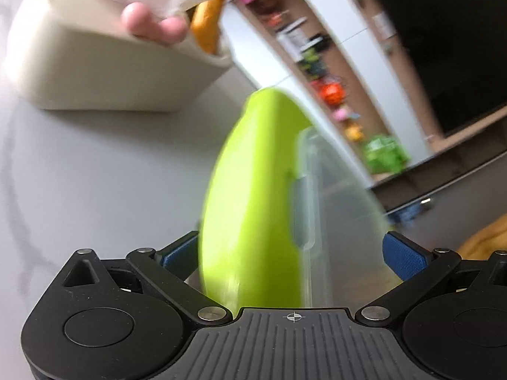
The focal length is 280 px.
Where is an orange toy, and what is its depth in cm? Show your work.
Location: (333, 94)
Endpoints: (326, 83), (339, 104)
Size in the image = √((339 − 326)² + (104 − 83)²) = 25 px
Physical size ≈ 16.7 cm
Distance = focal length × physical size ÷ size in the image = 280 × 16.7 ÷ 25 = 187.0 cm
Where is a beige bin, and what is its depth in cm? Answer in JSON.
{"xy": [70, 57], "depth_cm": 14.2}
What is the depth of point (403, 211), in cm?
252.0
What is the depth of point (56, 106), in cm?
17.3
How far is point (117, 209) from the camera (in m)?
0.206
